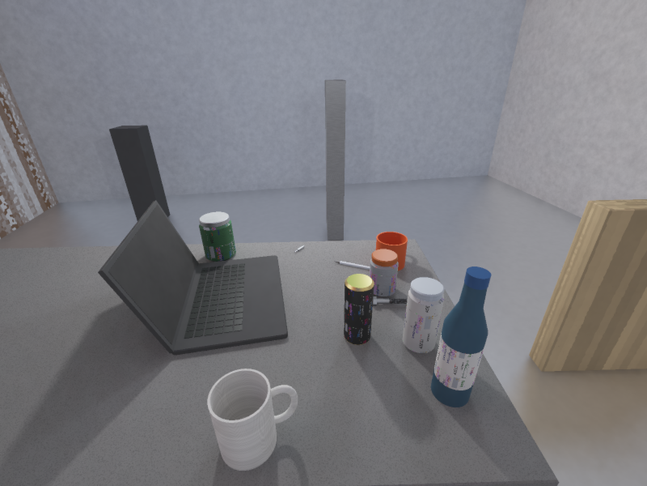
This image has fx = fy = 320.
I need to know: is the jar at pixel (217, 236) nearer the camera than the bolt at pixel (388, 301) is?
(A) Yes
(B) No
(B) No
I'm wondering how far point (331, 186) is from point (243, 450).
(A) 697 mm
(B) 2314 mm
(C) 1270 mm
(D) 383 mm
(B) 2314 mm
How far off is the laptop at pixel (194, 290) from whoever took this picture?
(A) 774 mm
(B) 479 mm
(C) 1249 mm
(A) 774 mm
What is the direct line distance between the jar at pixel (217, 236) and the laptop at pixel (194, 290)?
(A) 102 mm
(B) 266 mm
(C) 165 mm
(C) 165 mm
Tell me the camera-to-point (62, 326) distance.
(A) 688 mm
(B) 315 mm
(A) 688 mm
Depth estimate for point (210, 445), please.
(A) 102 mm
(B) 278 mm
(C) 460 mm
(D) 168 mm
(C) 460 mm
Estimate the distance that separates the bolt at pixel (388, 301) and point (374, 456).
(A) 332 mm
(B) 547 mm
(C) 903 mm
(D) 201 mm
(A) 332 mm
